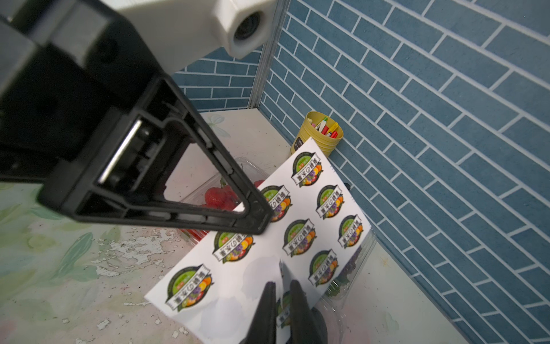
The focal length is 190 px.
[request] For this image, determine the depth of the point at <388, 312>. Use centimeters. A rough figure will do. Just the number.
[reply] 44
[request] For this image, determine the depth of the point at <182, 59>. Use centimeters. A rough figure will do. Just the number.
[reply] 11
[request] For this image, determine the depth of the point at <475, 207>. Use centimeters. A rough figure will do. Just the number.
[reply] 41
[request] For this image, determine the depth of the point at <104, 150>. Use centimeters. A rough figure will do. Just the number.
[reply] 9
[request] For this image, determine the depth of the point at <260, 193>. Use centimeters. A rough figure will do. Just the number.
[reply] 10
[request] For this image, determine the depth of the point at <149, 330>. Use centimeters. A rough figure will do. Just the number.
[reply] 27
